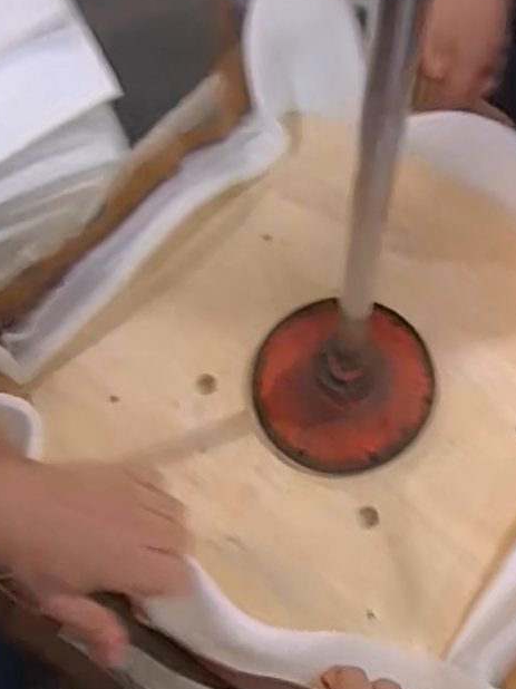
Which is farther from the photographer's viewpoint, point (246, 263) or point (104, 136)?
point (104, 136)

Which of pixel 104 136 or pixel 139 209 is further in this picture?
pixel 104 136

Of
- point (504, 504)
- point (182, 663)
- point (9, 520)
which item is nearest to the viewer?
point (9, 520)

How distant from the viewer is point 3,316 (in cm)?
64.0

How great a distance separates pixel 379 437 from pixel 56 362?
276 millimetres

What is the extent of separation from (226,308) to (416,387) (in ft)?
0.571

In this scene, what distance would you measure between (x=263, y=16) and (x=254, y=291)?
21.8cm

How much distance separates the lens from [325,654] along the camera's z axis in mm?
487

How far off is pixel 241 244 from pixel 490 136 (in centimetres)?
22.0

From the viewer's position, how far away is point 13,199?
119.4 cm

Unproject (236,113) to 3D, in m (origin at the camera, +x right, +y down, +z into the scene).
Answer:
(-0.017, -0.198, 0.717)

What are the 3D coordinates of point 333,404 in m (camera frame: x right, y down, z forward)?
(0.060, 0.048, 0.578)

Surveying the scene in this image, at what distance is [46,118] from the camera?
1181mm

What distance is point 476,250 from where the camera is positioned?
0.637 metres

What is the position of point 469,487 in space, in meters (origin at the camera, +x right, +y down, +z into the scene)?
(0.169, 0.114, 0.575)

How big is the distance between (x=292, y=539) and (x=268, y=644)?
0.096 m

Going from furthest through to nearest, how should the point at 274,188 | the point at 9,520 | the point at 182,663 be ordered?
1. the point at 274,188
2. the point at 182,663
3. the point at 9,520

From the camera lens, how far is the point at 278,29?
26.81 inches

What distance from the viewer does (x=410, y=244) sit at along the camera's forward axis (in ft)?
2.118

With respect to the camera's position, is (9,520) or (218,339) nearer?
(9,520)

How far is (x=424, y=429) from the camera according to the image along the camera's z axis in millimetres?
586

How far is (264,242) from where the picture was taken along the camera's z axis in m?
0.674

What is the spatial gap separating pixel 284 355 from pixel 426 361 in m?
0.115
